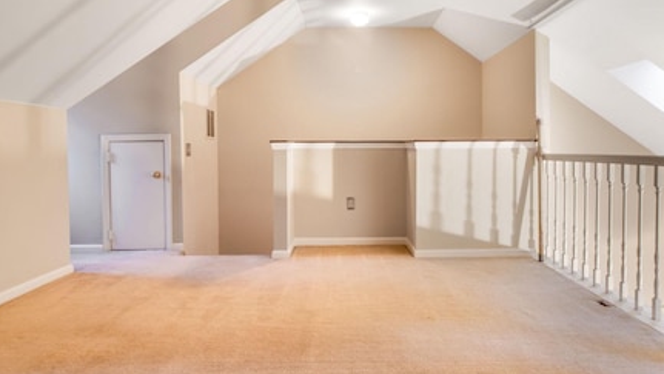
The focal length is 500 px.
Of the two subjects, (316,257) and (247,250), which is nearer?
(316,257)

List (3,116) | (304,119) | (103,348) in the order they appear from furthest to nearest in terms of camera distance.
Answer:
(304,119) → (3,116) → (103,348)

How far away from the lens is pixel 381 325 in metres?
2.69

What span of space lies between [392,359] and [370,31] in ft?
16.9

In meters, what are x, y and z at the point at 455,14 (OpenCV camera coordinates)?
(1.42, -1.98, 5.60)

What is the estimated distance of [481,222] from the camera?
14.4 feet

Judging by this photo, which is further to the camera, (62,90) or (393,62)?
(393,62)

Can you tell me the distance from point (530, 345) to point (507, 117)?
353 cm

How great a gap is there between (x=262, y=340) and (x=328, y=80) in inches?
183

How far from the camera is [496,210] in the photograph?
437 centimetres

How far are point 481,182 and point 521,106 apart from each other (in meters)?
1.10

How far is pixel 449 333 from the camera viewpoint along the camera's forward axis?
8.36ft

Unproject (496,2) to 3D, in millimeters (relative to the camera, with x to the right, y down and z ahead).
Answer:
(1548, -1731, 4543)

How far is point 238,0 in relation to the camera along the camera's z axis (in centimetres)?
508

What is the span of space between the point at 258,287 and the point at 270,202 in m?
3.22

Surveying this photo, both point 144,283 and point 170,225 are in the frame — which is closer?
point 144,283

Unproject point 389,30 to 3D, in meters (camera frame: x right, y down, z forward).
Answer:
(0.77, -2.10, 6.55)

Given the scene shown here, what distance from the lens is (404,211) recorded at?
5112 millimetres

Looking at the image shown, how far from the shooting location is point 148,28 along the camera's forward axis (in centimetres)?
387

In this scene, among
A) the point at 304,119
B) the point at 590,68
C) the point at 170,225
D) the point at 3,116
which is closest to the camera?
the point at 3,116

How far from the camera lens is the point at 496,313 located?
2847mm

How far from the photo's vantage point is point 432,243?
4406 millimetres

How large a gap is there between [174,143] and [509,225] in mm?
3601
